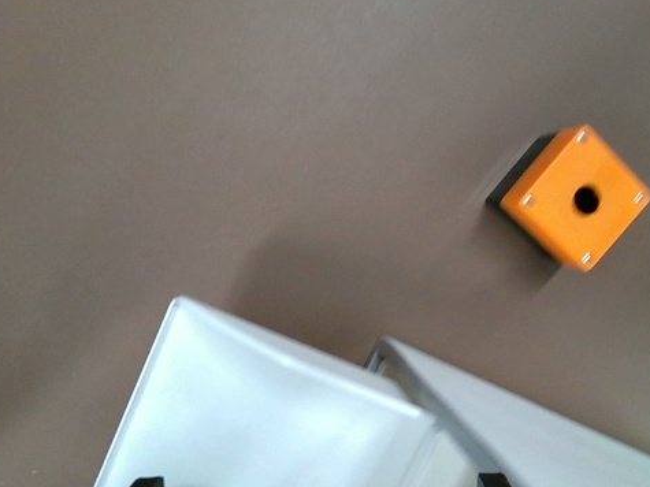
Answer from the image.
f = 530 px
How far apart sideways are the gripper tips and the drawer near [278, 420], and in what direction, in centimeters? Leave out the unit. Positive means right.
-3.9

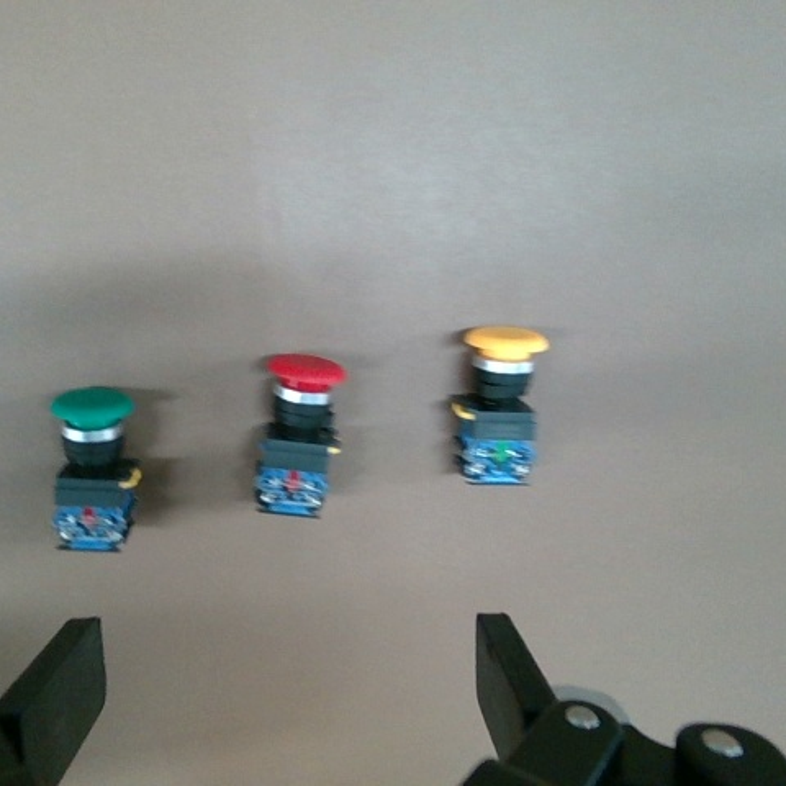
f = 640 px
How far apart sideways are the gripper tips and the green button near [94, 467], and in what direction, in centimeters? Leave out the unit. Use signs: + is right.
-10.4

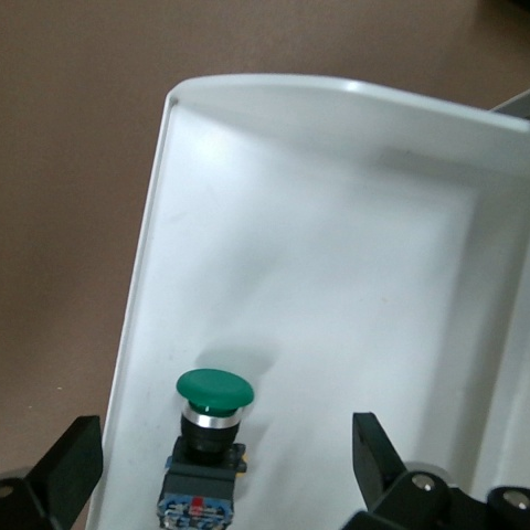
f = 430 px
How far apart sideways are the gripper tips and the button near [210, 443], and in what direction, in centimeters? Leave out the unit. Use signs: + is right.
-1.0

